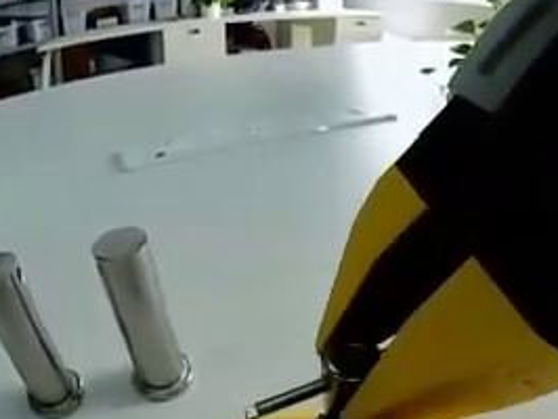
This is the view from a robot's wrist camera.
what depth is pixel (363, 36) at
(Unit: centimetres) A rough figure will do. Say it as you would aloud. Three hundred eleven centimetres.
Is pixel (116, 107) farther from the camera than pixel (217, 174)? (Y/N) Y.
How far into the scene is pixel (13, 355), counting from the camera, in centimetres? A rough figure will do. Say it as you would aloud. Fourteen centimetres.
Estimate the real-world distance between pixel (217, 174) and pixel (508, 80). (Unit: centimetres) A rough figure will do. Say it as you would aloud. Twenty-nine centimetres.
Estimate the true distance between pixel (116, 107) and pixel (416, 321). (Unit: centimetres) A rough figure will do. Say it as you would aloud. Sixty centimetres.
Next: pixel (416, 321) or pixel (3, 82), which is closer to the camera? Pixel (416, 321).
